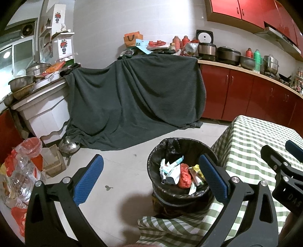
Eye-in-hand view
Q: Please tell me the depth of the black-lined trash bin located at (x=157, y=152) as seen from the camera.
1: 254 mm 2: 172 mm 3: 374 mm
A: 3
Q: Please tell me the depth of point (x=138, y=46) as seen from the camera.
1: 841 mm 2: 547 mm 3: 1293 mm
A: 3
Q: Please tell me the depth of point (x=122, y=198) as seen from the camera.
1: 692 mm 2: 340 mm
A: 1
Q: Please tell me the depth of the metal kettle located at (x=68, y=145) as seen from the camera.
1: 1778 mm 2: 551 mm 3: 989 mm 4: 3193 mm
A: 3
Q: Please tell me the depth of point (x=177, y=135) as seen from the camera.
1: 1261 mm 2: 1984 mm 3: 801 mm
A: 1
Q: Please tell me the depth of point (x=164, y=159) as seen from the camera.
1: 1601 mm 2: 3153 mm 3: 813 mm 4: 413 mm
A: 4
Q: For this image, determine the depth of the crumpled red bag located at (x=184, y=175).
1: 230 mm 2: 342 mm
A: 2
